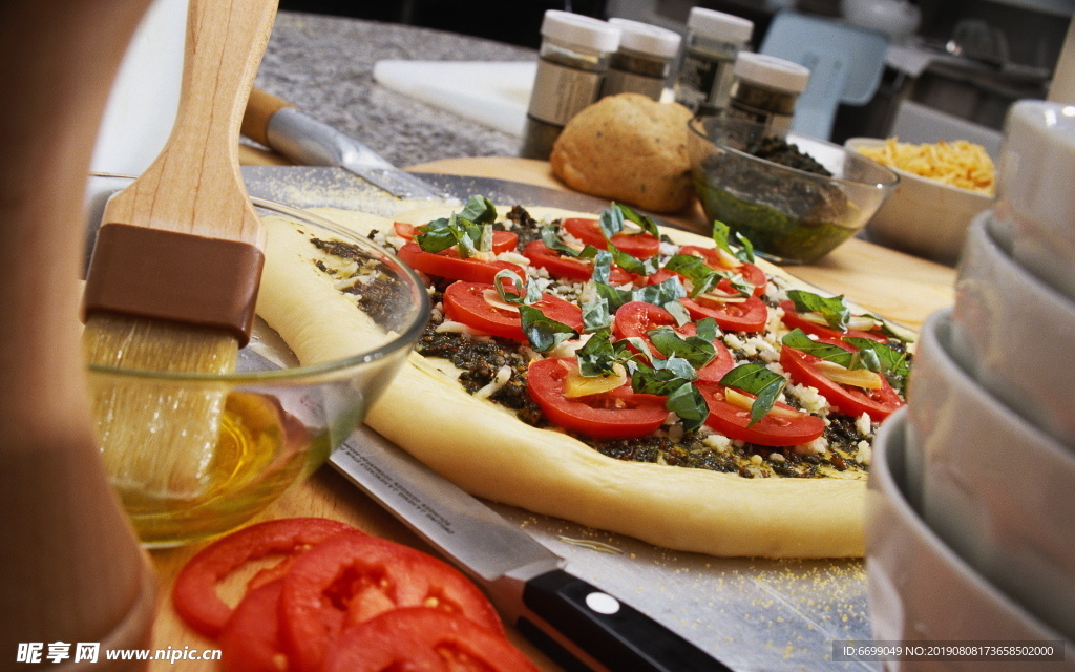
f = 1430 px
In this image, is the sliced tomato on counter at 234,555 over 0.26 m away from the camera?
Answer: Yes.
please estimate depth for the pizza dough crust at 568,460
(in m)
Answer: 0.615
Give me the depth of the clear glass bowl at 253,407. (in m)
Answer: 0.482
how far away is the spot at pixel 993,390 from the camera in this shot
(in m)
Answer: 0.413
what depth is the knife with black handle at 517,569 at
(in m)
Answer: 0.537
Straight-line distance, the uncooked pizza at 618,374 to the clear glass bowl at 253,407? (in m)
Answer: 0.233
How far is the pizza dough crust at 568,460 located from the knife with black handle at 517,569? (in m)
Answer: 0.088
